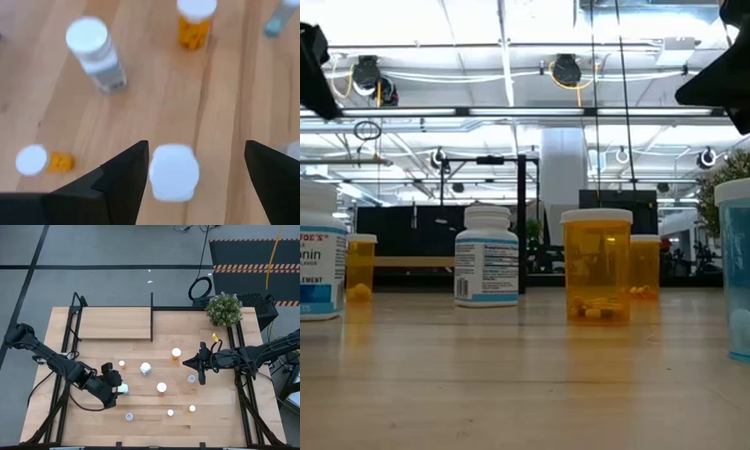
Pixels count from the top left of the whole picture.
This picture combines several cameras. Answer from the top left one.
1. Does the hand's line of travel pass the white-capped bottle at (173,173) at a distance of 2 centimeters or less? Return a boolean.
false
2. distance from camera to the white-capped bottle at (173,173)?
15.6 centimeters.
